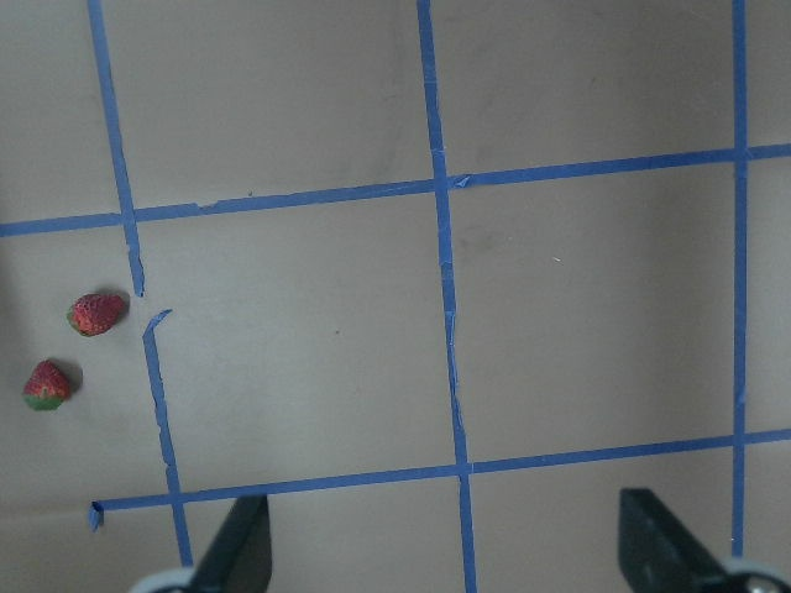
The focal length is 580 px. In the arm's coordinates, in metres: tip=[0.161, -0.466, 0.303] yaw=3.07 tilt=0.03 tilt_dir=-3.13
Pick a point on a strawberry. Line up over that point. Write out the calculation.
Strawberry: at (92, 315)
Going straight down, the gripper lands at: (406, 331)
Error right in the picture ≈ -0.237 m
Error up in the picture ≈ 0.024 m
Picture right, in the arm's axes = (cos(yaw), sin(yaw)) = (cos(3.07), sin(3.07)) = (-0.997, 0.072)
Picture up, in the arm's axes = (-sin(yaw), cos(yaw)) = (-0.072, -0.997)
Move = error right * picture right + error up * picture up = -0.237 * (-0.997, 0.072) + 0.024 * (-0.072, -0.997) = (0.235, -0.041) m
New position = tip + move = (0.161, -0.466) + (0.235, -0.041) = (0.396, -0.507) m
Distance to move = sqrt(0.235^2 + (-0.041)^2) = 0.239 m
Lined up before the move (within 0.02 m)? 0.239 >= 0.02, so no
